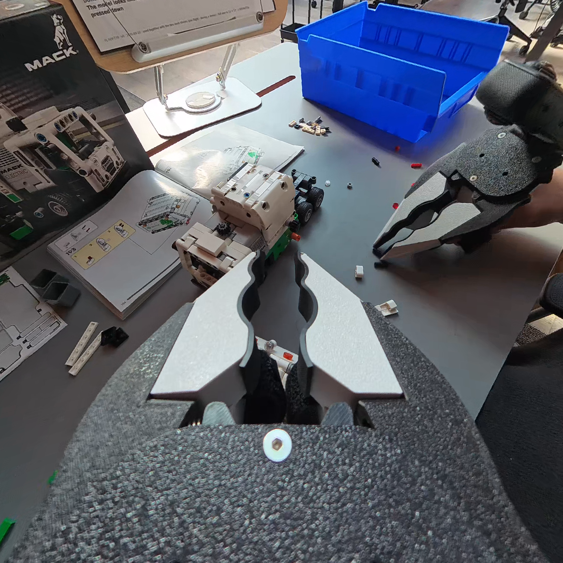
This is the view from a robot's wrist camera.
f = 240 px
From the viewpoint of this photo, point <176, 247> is 9.4 inches away.
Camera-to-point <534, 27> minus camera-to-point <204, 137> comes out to 74.9 inches.
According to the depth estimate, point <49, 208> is 12.6 inches from the camera.
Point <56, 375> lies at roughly 9.7 inches from the camera.
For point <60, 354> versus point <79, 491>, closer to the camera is point <79, 491>.
